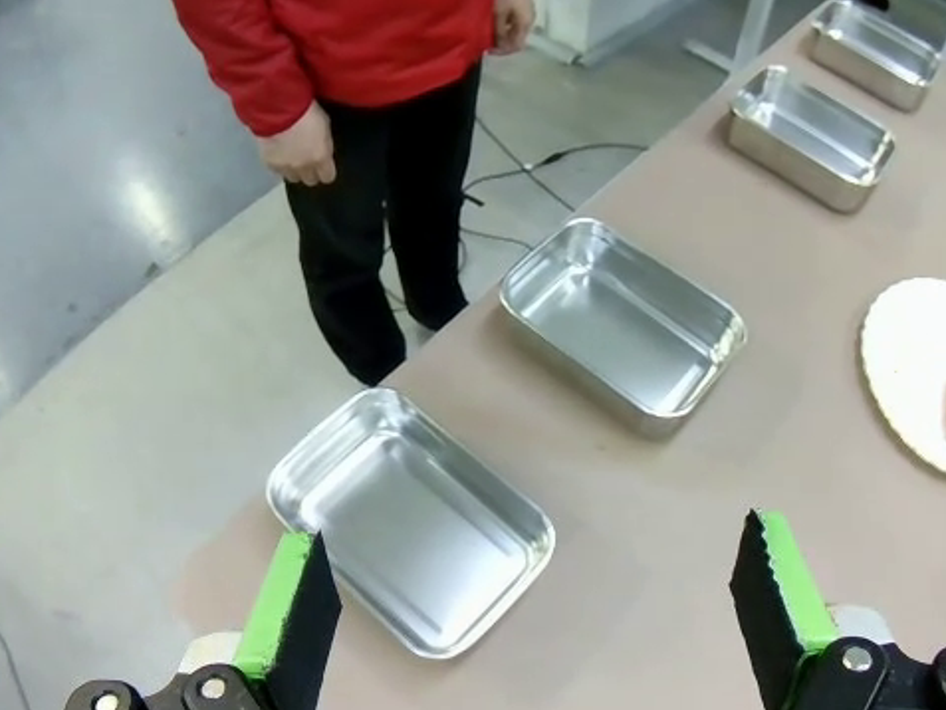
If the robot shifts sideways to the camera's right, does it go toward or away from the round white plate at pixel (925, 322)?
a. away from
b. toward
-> b.
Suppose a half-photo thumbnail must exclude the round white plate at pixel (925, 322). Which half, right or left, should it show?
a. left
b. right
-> a.
